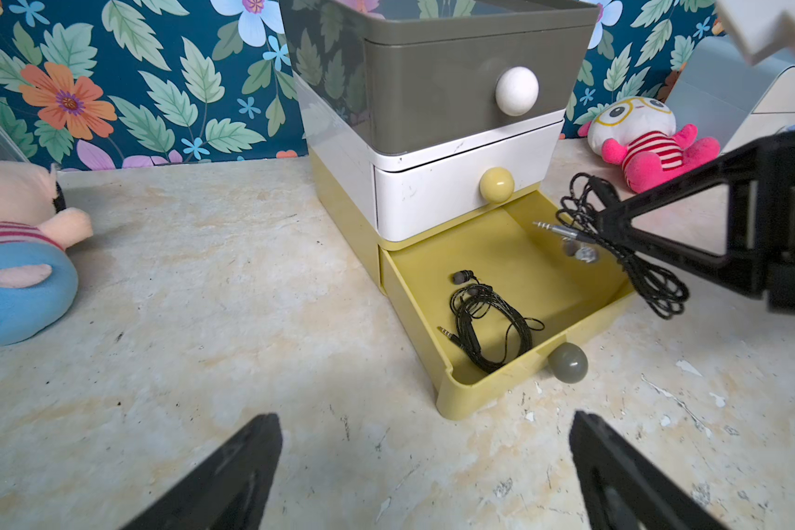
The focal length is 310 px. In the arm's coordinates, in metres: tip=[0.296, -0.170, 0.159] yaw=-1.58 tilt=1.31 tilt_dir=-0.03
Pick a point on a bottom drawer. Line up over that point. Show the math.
Bottom drawer: pixel (525, 248)
Where the gripper would land: (412, 527)
Error right in the image ~ 0.122 m
Error up in the image ~ 0.242 m
Image right, in the arm's axes = (cos(yaw), sin(yaw)) = (cos(-1.58), sin(-1.58)) = (-0.009, -1.000)
Image up, in the arm's axes = (-sin(yaw), cos(yaw)) = (1.000, -0.009)
Move = error right * image right + error up * image up = 0.122 * (-0.009, -1.000) + 0.242 * (1.000, -0.009) = (0.241, -0.124) m
Target = tip + move = (0.296, -0.170) + (0.241, -0.124) = (0.537, -0.294) m
Length of the move = sqrt(0.241**2 + (-0.124)**2) = 0.271 m
Lined up to begin with (within 0.02 m)? 0.271 >= 0.02, so no
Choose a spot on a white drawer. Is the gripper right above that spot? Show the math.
White drawer: pixel (423, 195)
Where the gripper would land: (412, 527)
Error right in the image ~ -0.005 m, ignoring height (the point only appears right of the landing spot because of the viewpoint)
Error up in the image ~ 0.168 m
Image right, in the arm's axes = (cos(yaw), sin(yaw)) = (cos(-1.58), sin(-1.58)) = (-0.009, -1.000)
Image up, in the arm's axes = (-sin(yaw), cos(yaw)) = (1.000, -0.009)
Move = error right * image right + error up * image up = -0.005 * (-0.009, -1.000) + 0.168 * (1.000, -0.009) = (0.168, 0.003) m
Target = tip + move = (0.296, -0.170) + (0.168, 0.003) = (0.464, -0.167) m
Length of the move = sqrt(0.168**2 + 0.003**2) = 0.168 m
Lined up (within 0.02 m)? 0.168 >= 0.02, so no
